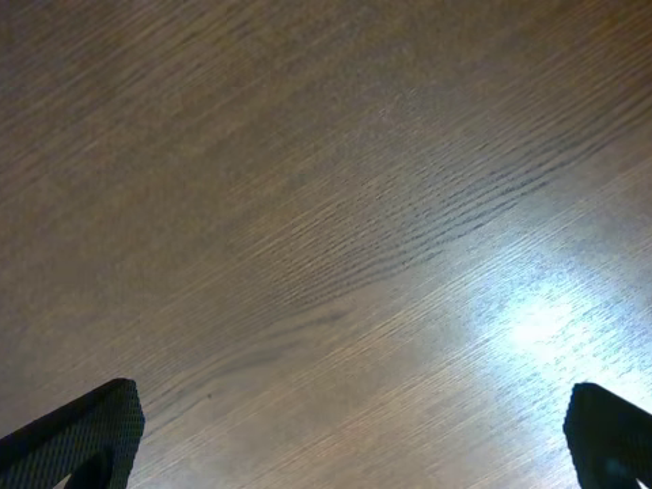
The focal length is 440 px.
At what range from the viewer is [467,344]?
305 mm

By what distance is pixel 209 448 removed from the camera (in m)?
0.313

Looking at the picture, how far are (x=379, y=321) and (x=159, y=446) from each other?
17.5 centimetres

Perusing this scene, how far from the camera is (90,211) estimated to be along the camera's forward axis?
265 mm

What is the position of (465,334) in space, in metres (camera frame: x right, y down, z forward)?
(0.098, 0.063, 0.303)

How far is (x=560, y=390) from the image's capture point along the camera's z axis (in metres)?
0.321

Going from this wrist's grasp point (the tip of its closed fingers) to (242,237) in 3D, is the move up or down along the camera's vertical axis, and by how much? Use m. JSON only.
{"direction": "up", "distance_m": 0.039}

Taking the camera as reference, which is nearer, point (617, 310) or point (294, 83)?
point (294, 83)

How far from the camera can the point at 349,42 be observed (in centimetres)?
24.9

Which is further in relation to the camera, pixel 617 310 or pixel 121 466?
pixel 617 310

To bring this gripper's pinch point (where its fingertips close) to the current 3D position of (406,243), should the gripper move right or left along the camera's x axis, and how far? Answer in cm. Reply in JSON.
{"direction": "right", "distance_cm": 4.7}

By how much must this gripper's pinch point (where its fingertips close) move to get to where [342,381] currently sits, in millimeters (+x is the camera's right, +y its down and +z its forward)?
(6, 60, 211)

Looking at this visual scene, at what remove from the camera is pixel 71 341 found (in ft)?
0.937

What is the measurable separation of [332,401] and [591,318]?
0.643 ft

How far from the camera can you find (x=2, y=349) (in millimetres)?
284

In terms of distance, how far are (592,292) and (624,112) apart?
0.406 feet

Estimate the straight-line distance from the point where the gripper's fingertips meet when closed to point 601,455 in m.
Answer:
0.049

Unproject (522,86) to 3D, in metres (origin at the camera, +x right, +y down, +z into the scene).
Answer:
(0.120, -0.097, 0.261)

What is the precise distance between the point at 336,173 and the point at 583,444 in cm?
20.6

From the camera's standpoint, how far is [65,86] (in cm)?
24.7

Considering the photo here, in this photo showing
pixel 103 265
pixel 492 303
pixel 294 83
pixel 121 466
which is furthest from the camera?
pixel 492 303

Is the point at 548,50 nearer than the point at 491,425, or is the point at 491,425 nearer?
the point at 548,50

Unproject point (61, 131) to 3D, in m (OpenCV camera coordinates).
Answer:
(-0.147, -0.063, 0.253)

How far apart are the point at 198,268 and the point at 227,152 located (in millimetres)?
74

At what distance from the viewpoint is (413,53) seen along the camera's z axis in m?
0.253

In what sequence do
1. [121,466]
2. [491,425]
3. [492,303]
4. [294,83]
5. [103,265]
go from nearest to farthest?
[121,466] → [294,83] → [103,265] → [492,303] → [491,425]

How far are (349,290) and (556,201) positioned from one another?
0.148 meters
